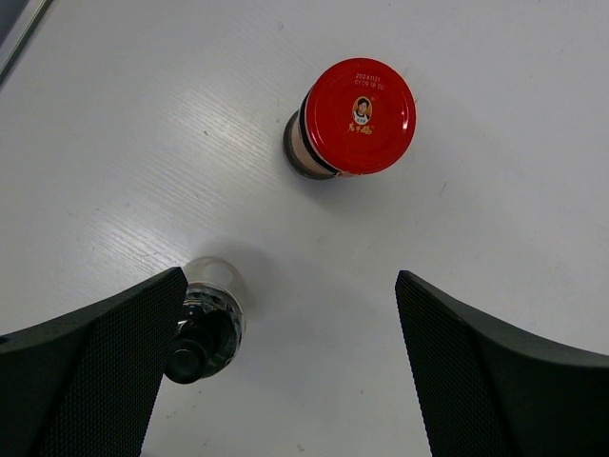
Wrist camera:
Distance from the black-capped bottle at <205, 329> to the red-capped bottle at <357, 119>?
A: 26 centimetres
B: 43 centimetres
C: 15 centimetres
Answer: C
Need depth of the black-capped bottle at <205, 329> from the camera.
A: 22 centimetres
B: 34 centimetres
C: 53 centimetres
D: 81 centimetres
Answer: A
What's the camera depth reading for the red-capped bottle at <357, 119>?
A: 21 centimetres
B: 13 centimetres
C: 34 centimetres
Answer: A
